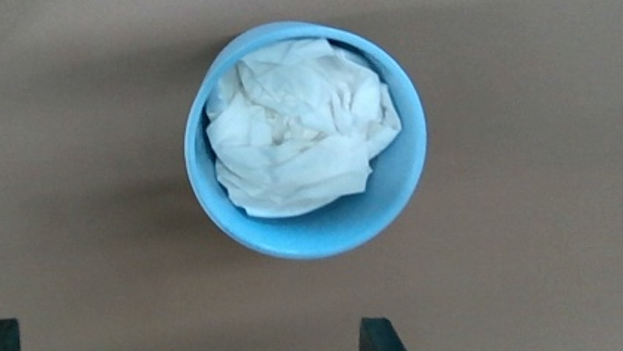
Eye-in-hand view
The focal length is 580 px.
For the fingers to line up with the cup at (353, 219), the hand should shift 0.056 m to the right.
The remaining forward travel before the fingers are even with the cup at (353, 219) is 0.047 m.
